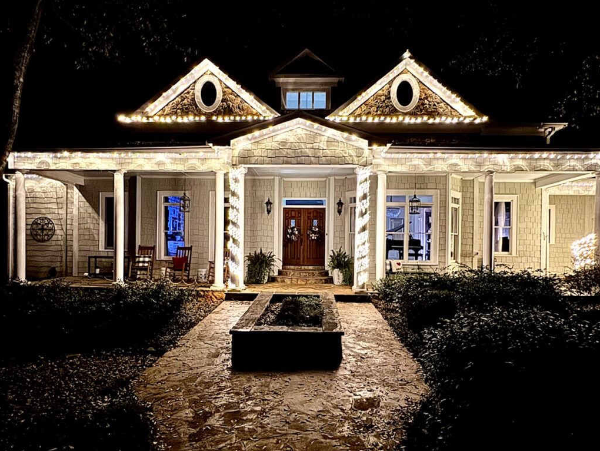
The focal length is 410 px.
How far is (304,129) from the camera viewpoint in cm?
1053

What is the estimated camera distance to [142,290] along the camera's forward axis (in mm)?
7175

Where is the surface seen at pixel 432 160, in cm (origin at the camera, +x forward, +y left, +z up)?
(1081, -345, 170)

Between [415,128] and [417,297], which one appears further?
[415,128]

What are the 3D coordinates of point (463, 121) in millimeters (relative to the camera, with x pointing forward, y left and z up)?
(12135, -4811, 3049)

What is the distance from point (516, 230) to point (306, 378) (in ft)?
37.3

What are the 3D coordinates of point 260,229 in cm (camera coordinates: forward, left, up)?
(1362, 131, -15)

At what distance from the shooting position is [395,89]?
1224 cm

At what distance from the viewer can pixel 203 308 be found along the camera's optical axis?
31.3 feet

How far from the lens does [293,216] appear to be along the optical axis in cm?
1377

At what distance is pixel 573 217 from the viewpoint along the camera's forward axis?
15063 mm

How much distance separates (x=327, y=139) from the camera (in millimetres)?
10541

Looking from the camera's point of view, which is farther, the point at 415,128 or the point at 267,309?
the point at 415,128

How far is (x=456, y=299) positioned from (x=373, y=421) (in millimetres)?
3663

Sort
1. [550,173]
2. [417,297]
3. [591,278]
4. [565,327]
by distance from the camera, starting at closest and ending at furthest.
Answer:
1. [565,327]
2. [417,297]
3. [591,278]
4. [550,173]

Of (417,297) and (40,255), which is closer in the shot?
(417,297)

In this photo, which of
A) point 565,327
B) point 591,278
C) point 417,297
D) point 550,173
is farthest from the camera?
point 550,173

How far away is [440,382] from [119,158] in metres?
10.3

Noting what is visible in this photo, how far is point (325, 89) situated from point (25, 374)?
11.3 meters

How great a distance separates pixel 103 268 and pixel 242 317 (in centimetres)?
942

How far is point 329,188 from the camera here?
13524 millimetres

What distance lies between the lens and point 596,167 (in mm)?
10532

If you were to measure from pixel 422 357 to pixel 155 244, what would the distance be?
10755 millimetres
